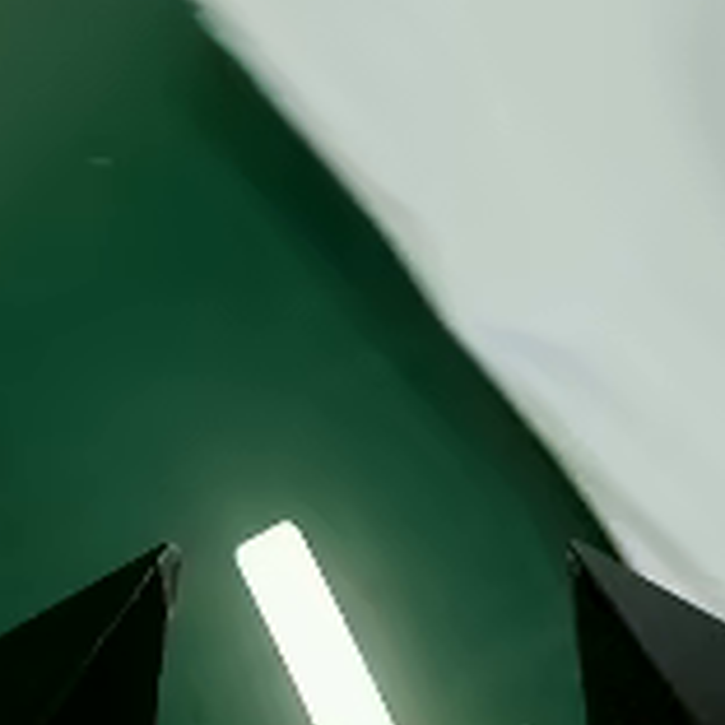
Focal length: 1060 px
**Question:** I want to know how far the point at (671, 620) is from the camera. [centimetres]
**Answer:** 14.0 cm

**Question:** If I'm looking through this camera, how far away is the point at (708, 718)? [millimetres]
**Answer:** 119 mm

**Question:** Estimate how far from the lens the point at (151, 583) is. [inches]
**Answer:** 5.8 in

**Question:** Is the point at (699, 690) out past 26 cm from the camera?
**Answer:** no

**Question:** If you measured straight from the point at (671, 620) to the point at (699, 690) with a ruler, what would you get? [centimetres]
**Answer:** 1.7 cm

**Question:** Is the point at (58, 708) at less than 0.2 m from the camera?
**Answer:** yes

